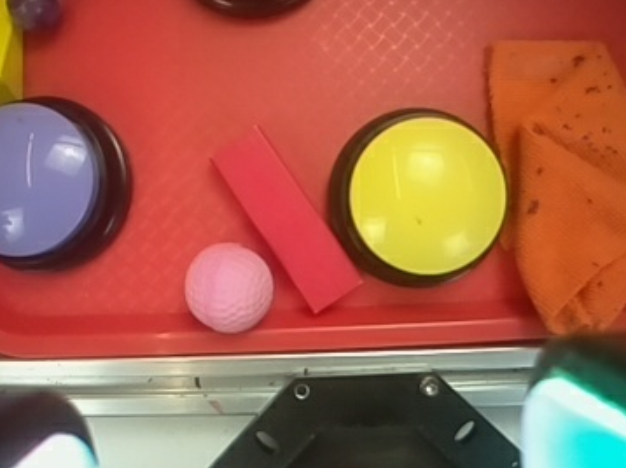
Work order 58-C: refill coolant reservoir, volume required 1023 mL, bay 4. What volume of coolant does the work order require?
The work order requires 1023 mL of coolant.
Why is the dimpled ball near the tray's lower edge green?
The dimpled ball is not green; it is pink.
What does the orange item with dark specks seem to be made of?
Woven or knitted fabric
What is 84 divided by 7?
12
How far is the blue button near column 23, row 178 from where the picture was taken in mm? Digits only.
256
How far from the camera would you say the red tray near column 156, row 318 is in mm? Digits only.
286
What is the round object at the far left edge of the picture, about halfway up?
A bluish-purple push button
